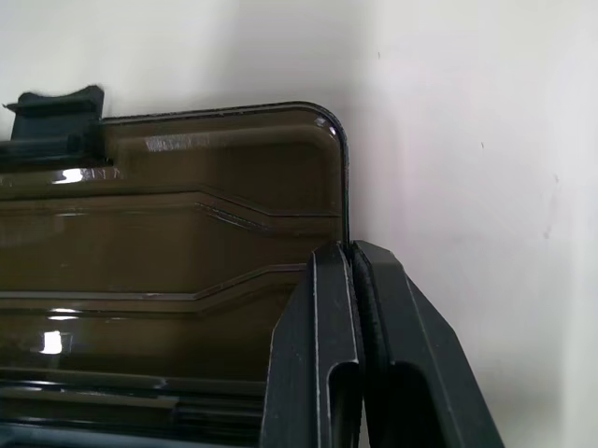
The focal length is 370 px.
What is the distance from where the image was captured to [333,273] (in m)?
0.074

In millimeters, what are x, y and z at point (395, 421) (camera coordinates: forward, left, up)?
(60, -17, -33)

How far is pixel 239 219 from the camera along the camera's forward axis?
0.107m

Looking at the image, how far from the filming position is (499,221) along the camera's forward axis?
0.102m

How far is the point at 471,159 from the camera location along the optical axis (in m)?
0.106

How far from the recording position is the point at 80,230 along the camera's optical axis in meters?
0.118

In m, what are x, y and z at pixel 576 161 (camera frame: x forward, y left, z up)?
(0.102, -0.079, 0.018)

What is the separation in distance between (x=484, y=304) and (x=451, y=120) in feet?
0.176

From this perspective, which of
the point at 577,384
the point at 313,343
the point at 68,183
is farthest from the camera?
the point at 68,183

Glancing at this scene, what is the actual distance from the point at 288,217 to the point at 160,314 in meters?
0.047

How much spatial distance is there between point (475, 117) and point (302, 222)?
0.198 feet

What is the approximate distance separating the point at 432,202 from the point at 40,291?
0.125 m

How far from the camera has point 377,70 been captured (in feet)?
0.381

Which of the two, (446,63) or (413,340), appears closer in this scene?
(413,340)

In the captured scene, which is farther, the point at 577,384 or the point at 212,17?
the point at 212,17

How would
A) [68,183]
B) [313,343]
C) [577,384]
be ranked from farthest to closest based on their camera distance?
[68,183]
[577,384]
[313,343]

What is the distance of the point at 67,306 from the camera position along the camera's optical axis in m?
0.114

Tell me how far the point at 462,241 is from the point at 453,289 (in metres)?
0.014

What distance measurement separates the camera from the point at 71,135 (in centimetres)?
11.5

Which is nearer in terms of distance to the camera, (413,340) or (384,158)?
(413,340)

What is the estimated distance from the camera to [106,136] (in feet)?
0.387

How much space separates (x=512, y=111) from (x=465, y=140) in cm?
1.6

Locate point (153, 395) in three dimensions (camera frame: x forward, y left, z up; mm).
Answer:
(98, 38, -46)
